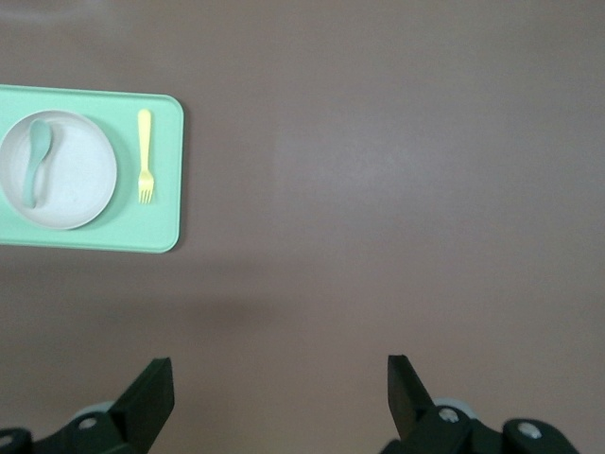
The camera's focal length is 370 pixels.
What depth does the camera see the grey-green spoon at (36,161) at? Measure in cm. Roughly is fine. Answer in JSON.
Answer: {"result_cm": 60}
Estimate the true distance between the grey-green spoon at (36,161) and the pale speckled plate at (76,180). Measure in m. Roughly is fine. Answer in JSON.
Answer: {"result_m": 0.06}
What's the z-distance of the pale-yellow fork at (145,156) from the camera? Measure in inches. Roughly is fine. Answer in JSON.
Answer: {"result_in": 24}
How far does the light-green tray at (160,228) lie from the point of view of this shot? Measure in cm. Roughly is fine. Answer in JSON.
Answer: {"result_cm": 63}
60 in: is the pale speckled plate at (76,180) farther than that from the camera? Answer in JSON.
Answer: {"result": false}
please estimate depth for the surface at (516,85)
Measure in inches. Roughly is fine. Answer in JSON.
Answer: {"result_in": 24}
